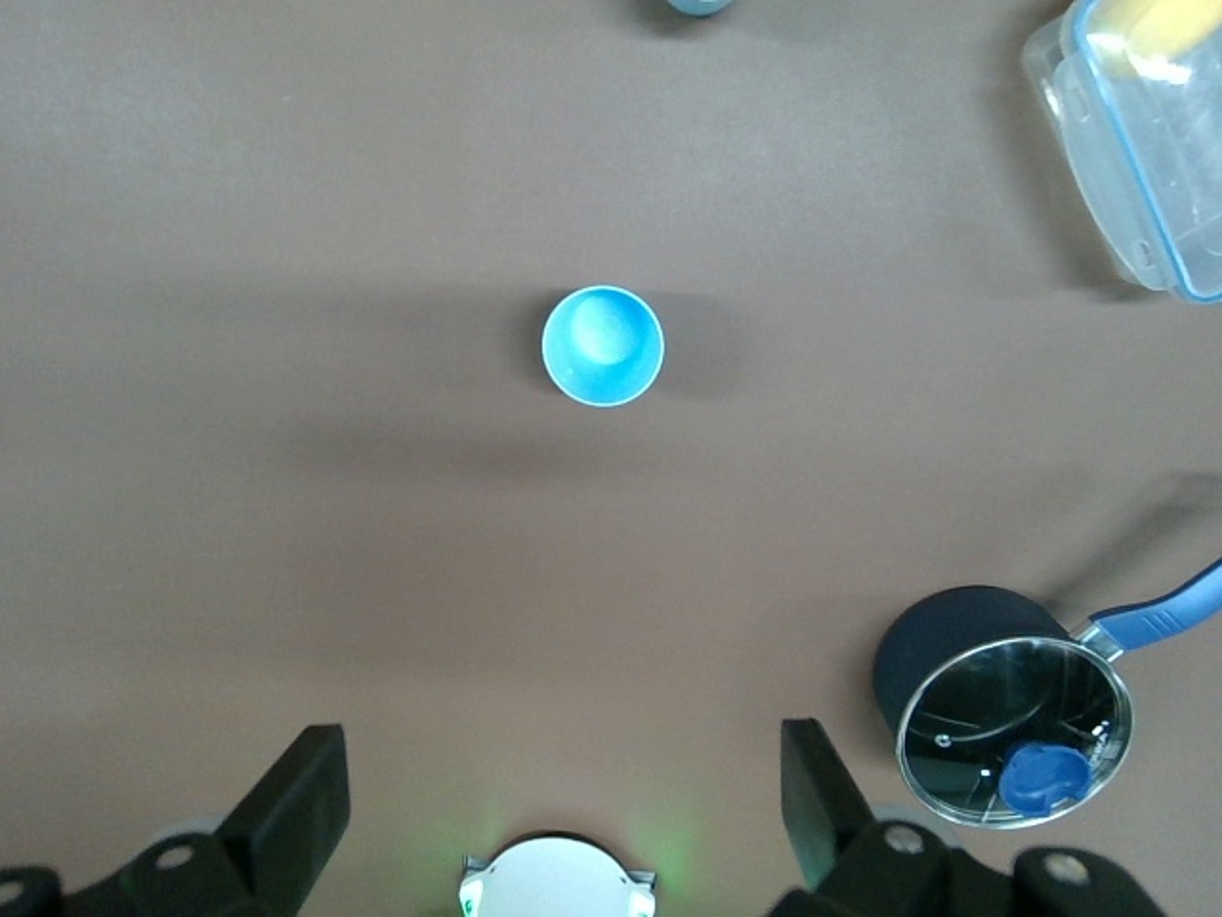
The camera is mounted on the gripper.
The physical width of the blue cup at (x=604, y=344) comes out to 0.081 metres.
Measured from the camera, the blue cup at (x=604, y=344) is 0.522 metres away.
